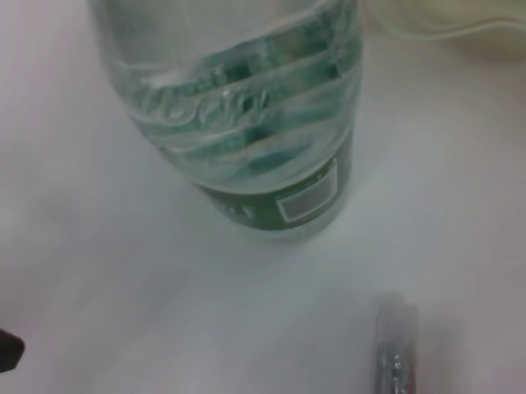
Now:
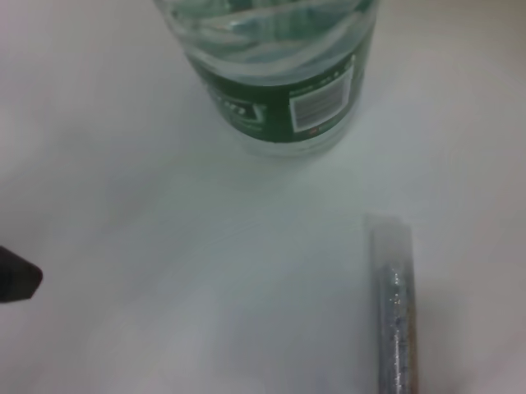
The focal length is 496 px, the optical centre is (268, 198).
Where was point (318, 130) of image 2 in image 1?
[309, 217]
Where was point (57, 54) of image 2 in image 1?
[55, 149]
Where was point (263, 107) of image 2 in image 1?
[252, 208]
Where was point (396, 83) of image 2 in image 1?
[383, 159]
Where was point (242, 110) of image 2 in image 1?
[232, 209]
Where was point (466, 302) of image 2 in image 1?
[471, 377]
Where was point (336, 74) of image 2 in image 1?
[319, 176]
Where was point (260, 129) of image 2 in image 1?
[252, 222]
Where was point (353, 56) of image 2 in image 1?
[335, 158]
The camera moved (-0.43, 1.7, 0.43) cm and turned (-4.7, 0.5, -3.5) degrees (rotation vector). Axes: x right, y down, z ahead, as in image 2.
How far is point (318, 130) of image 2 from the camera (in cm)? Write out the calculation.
Match in image 1: (309, 217)
Lens distortion: small
Without the rotation = (309, 217) rotated by (4.7, -0.5, 3.5) degrees = (305, 179)
Parallax in y = 179 - 130 = 49 px
Pixels from centre = 179 - 198 = -19 px
Depth = (focal length · move down - pixels from centre · move ahead) / parallax = (496 · 1.7 - (-19) · 0.43) / 49 = (843.2 - (-8.17)) / 49 = 851.37 / 49 = 17.4 cm
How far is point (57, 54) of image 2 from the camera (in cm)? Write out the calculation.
Match in image 1: (55, 149)
Lens distortion: small
Without the rotation = (55, 149) rotated by (4.7, -0.5, 3.5) degrees = (52, 94)
Parallax in y = 94 - 54 = 40 px
Pixels from centre = 94 - 198 = -104 px
Depth = (focal length · move down - pixels from centre · move ahead) / parallax = (496 · 1.7 - (-104) · 0.43) / 40 = (843.2 - (-44.72)) / 40 = 887.92 / 40 = 22.2 cm
